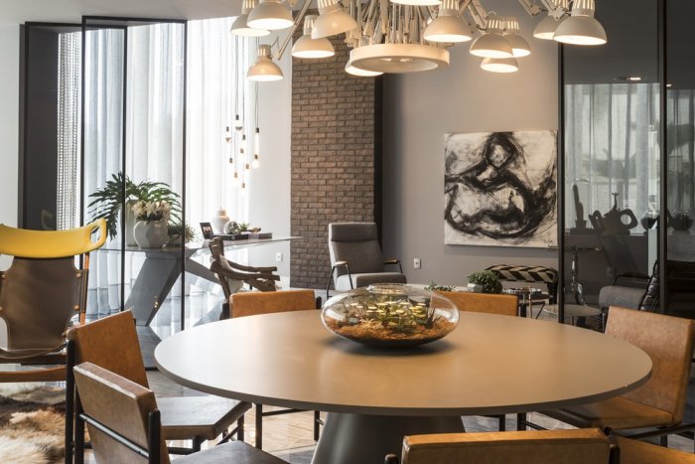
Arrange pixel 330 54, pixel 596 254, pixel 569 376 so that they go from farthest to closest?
pixel 596 254
pixel 330 54
pixel 569 376

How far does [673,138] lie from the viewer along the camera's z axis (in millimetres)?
3752

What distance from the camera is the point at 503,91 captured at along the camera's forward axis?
325 inches

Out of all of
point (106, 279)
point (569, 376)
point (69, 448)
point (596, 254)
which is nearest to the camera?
point (569, 376)

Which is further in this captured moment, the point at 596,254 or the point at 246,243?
the point at 246,243

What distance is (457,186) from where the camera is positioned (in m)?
8.45

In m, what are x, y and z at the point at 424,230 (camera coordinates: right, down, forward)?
(0.90, -0.02, 8.69)

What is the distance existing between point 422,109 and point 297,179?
5.77 feet

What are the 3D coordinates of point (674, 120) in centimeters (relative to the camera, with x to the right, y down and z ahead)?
(165, -56, 374)

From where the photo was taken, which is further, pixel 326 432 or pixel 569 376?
pixel 326 432

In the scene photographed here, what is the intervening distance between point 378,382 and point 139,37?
3866 millimetres

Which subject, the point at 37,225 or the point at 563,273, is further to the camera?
the point at 37,225

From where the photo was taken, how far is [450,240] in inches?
335

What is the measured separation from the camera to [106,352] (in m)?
2.40

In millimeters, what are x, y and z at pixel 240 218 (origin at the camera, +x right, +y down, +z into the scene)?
(-1454, -189, 10109)

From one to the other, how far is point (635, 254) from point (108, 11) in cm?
359

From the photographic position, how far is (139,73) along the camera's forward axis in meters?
4.95

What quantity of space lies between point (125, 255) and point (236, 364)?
10.7 ft

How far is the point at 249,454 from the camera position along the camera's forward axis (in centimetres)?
202

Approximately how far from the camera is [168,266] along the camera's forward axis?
5125mm

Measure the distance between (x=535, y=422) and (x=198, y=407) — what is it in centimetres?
211

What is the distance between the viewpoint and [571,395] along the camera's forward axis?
1694 mm

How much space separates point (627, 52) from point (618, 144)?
50cm
